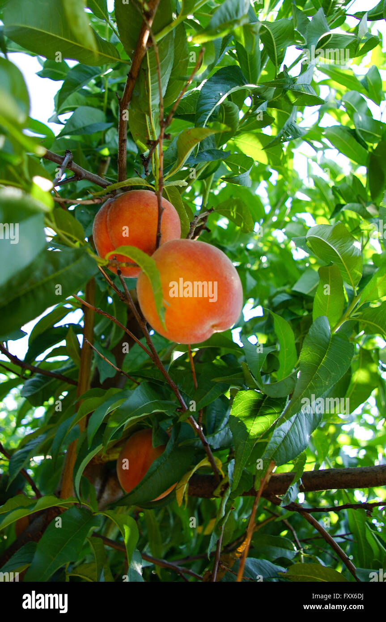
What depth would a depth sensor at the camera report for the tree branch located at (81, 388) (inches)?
27.8
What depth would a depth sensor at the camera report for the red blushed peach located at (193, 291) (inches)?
17.2
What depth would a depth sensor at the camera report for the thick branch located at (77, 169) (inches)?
19.5
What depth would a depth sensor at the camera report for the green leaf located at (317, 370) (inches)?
19.9
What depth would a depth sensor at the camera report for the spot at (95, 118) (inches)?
31.0
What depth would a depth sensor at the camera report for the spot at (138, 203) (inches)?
19.2
